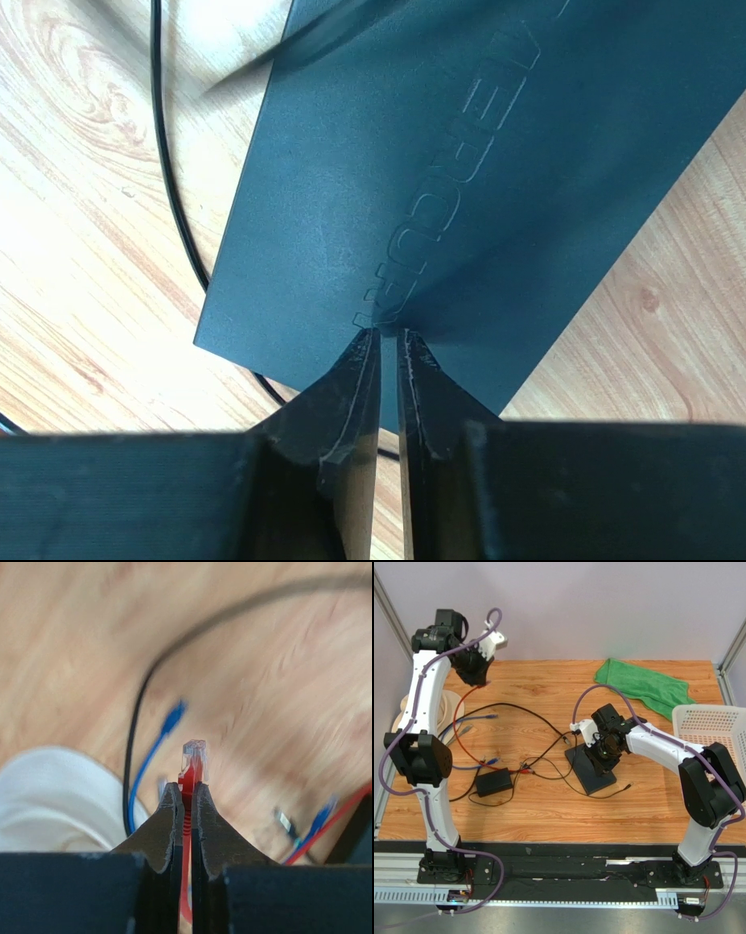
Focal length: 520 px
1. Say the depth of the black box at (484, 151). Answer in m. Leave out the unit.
0.123
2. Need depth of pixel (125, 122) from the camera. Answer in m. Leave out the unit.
0.167
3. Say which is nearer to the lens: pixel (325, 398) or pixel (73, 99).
pixel (325, 398)
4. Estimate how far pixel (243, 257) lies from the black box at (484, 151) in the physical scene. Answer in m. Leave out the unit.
0.075
